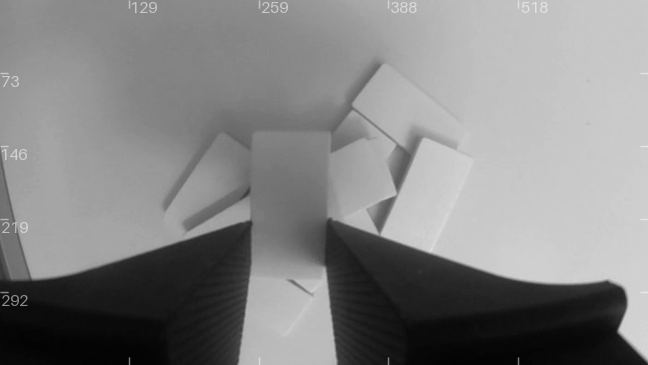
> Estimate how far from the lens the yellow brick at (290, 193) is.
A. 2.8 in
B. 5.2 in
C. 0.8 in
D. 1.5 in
B
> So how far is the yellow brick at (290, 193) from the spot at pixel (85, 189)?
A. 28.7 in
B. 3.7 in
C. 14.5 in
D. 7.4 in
B
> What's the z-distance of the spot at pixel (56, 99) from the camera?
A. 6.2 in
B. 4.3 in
A
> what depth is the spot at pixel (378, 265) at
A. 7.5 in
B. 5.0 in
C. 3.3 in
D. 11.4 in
C
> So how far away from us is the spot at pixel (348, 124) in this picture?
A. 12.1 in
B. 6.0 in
B
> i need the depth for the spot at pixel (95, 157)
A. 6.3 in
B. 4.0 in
A
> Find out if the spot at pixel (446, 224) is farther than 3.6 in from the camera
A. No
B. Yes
B
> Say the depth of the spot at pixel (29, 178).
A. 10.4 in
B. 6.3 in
B
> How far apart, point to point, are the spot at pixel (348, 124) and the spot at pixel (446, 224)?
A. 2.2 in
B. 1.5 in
A
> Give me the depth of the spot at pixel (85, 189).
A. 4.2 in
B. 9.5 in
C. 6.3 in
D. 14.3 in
C
